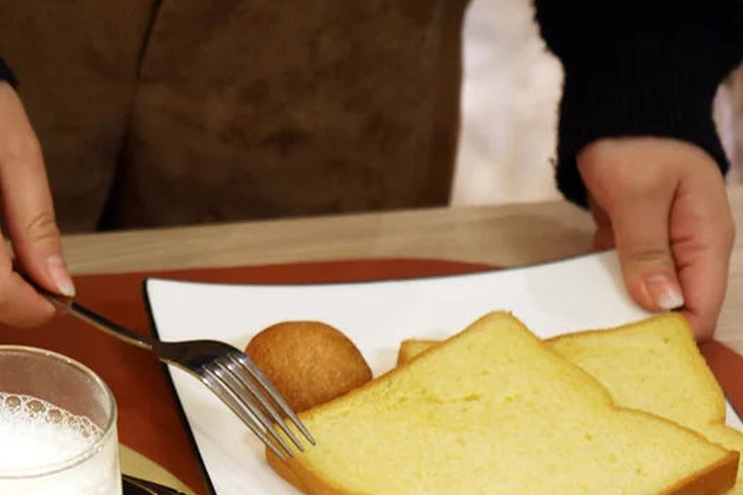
<question>Could you tell me how far apart the slice of toast near (498, 467) and the stainless steel fork near (211, 373) really are in centimetres?</question>
<answer>11.6 centimetres</answer>
<question>Could you tell me how far apart pixel (329, 392) and the stainless steel knife near (132, 488) really are in centimetres?</question>
<answer>10.6 centimetres</answer>
<question>Could you tell me how far apart pixel (597, 414) and pixel (98, 142) really are in centimetres?</question>
<answer>36.1 centimetres</answer>
<question>Say the depth of the stainless steel knife. [centimetres]</question>
<answer>74.3 centimetres</answer>
<question>Is it more than 120 centimetres from the camera to the slice of toast near (498, 467)? (Y/N)</question>
<answer>N</answer>
<question>If I'm looking through this camera, how far away is the stainless steel fork in centimetres?</question>
<answer>77.2 centimetres</answer>
<question>depth of pixel (502, 345)
[centimetres]</question>
<answer>81.0 centimetres</answer>
<question>Report the depth value at pixel (597, 414). [centimetres]</question>
<answer>77.3 centimetres</answer>
